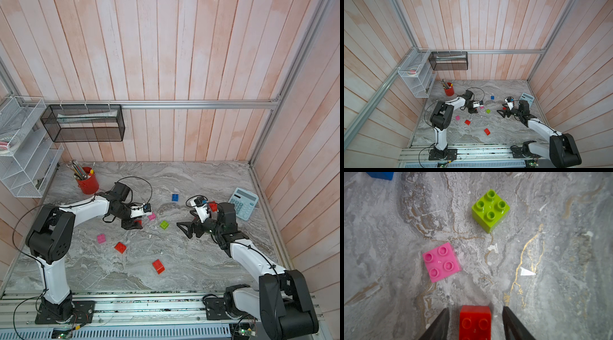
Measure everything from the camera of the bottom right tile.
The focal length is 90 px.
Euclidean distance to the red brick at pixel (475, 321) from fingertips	0.3 inches
